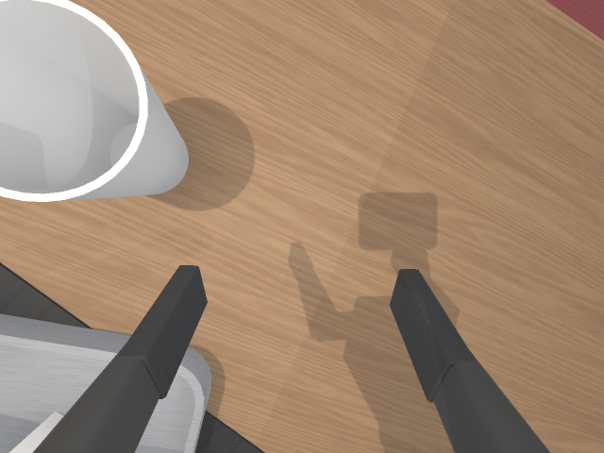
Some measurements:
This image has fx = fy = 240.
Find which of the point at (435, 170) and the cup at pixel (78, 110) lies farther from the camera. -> the point at (435, 170)
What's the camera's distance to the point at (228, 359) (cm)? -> 18.3 centimetres
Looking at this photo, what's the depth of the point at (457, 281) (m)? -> 0.207 metres
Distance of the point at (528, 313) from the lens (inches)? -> 8.6 inches
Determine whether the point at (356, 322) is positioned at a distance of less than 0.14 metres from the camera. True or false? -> false
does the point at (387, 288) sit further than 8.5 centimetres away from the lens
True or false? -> true
